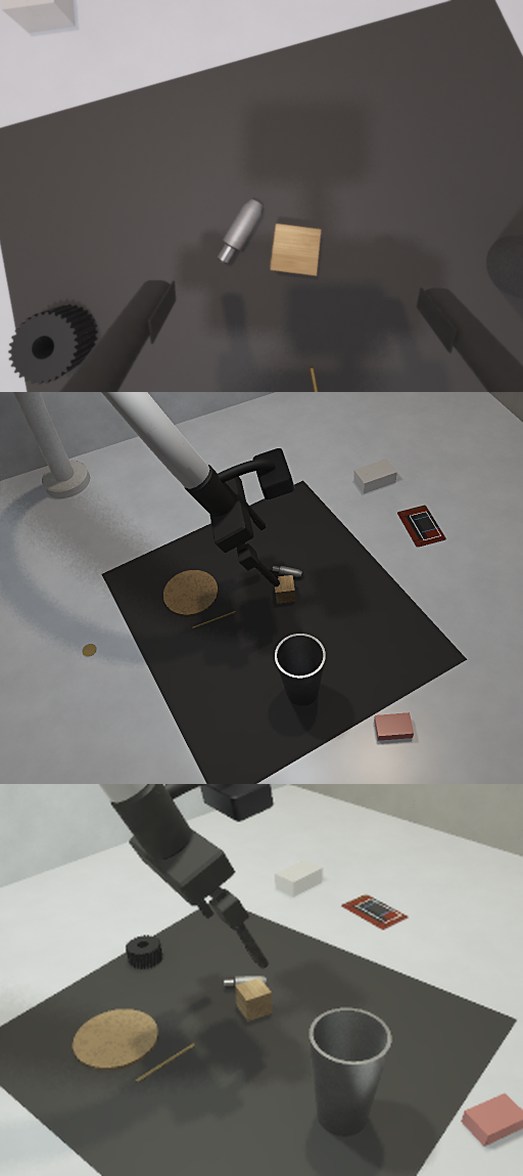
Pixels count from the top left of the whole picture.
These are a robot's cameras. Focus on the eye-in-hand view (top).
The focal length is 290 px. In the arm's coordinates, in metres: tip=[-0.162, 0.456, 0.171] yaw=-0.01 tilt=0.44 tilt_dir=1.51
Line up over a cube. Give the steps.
Cube: at (295, 249)
Where the gripper would land: (282, 270)
Offset right in the image: about 0.007 m
Offset up in the image: about 0.017 m
Image right, in the arm's axes = (cos(yaw), sin(yaw)) = (cos(-0.01), sin(-0.01)) = (1.000, -0.010)
Image up, in the arm's axes = (-sin(yaw), cos(yaw)) = (0.010, 1.000)
Move = offset right * image right + offset up * image up = 0.007 * (1.000, -0.010) + 0.017 * (0.010, 1.000) = (0.007, 0.017) m
New position = tip + move = (-0.162, 0.456) + (0.007, 0.017) = (-0.155, 0.473) m
Distance to move = sqrt(0.007^2 + 0.017^2) = 0.018 m
Lined up to begin with (within 0.02 m)? 0.018 < 0.02, so yes
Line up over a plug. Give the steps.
Plug: at (239, 230)
Where the gripper would land: (282, 270)
Offset right in the image: about -0.032 m
Offset up in the image: about 0.029 m
Image right, in the arm's axes = (cos(yaw), sin(yaw)) = (cos(-0.01), sin(-0.01)) = (1.000, -0.010)
Image up, in the arm's axes = (-sin(yaw), cos(yaw)) = (0.010, 1.000)
Move = offset right * image right + offset up * image up = -0.032 * (1.000, -0.010) + 0.029 * (0.010, 1.000) = (-0.032, 0.029) m
New position = tip + move = (-0.162, 0.456) + (-0.032, 0.029) = (-0.194, 0.485) m
Distance to move = sqrt((-0.032)^2 + 0.029^2) = 0.043 m
Lined up to begin with (within 0.02 m)? 0.043 >= 0.02, so no
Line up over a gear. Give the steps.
Gear: at (38, 348)
Where the gripper would land: (282, 270)
Offset right in the image: about -0.163 m
Offset up in the image: about -0.053 m
Image right, in the arm's axes = (cos(yaw), sin(yaw)) = (cos(-0.01), sin(-0.01)) = (1.000, -0.010)
Image up, in the arm's axes = (-sin(yaw), cos(yaw)) = (0.010, 1.000)
Move = offset right * image right + offset up * image up = -0.163 * (1.000, -0.010) + (-0.053) * (0.010, 1.000) = (-0.164, -0.051) m
New position = tip + move = (-0.162, 0.456) + (-0.164, -0.051) = (-0.326, 0.405) m
Distance to move = sqrt((-0.164)^2 + (-0.051)^2) = 0.172 m
Lined up to begin with (within 0.02 m)? 0.172 >= 0.02, so no
